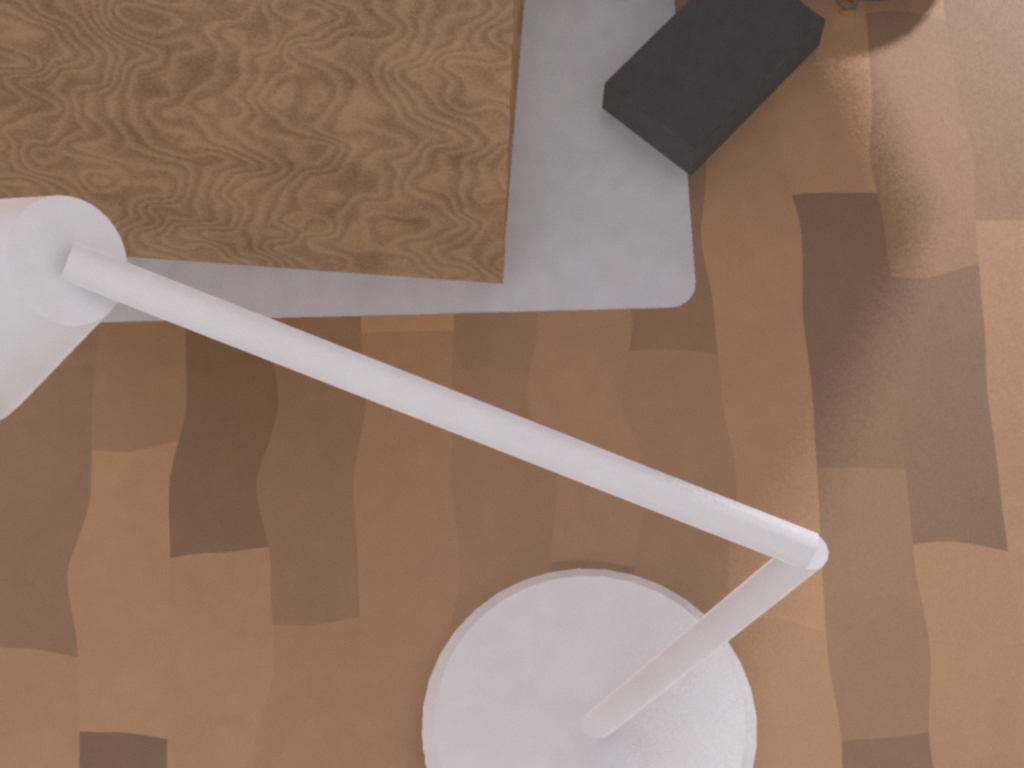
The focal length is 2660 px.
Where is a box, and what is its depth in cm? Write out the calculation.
Pixel: (709, 73)
Endpoints: (669, 20), (757, 106)
Apparent size = √((757 − 669)² + (106 − 20)²) = 123 px
Physical size ≈ 5.5 cm
Depth = focal length × physical size ÷ apparent size = 2660 × 5.5 ÷ 123 = 118.9 cm
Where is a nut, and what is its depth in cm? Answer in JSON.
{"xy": [846, 10], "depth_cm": 120.7}
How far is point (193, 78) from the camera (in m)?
1.011
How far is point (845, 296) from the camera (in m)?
1.152
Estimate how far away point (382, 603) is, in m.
1.089
